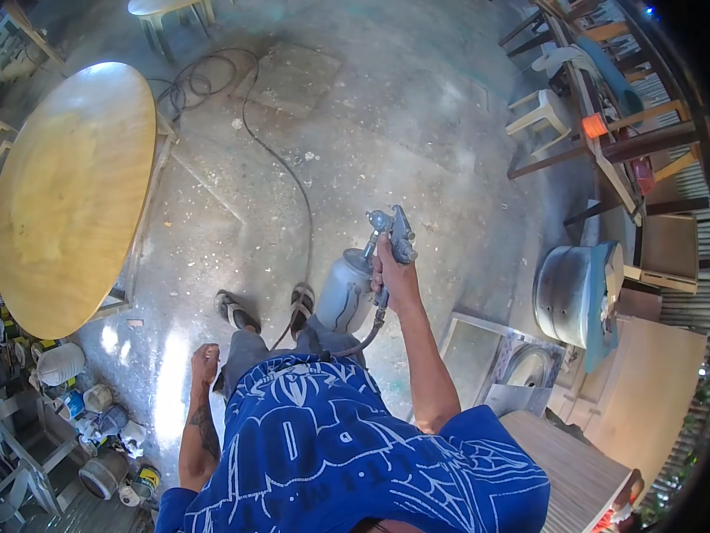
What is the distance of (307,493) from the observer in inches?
6.12

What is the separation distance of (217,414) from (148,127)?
2.641 ft

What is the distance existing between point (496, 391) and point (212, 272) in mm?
1360

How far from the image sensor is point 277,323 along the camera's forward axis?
3.981ft

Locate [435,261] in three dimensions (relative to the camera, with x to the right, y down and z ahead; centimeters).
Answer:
(43.4, -2.7, 141.8)

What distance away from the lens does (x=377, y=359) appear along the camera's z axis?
1.326 meters

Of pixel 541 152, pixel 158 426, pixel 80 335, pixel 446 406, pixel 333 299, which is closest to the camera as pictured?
pixel 446 406

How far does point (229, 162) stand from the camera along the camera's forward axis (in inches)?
44.69

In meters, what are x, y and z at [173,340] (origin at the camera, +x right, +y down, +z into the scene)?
(-0.867, 0.358, 1.065)

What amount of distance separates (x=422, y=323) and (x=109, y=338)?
1.552m

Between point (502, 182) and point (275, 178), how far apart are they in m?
1.324

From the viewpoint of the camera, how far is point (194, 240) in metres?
1.117

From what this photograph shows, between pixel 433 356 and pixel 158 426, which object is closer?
pixel 433 356

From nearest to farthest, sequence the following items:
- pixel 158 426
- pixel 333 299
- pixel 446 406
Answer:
pixel 446 406 < pixel 333 299 < pixel 158 426

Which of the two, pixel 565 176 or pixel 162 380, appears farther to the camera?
pixel 565 176

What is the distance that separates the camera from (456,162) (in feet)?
4.572

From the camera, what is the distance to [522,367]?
165.0cm

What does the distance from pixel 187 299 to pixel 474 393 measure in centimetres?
174.8

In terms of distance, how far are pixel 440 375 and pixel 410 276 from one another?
0.530ft

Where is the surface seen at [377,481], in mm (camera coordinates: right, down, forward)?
(24, 168, 165)

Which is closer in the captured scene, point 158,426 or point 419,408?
point 419,408

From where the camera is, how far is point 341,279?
0.502m

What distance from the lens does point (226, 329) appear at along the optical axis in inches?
45.00
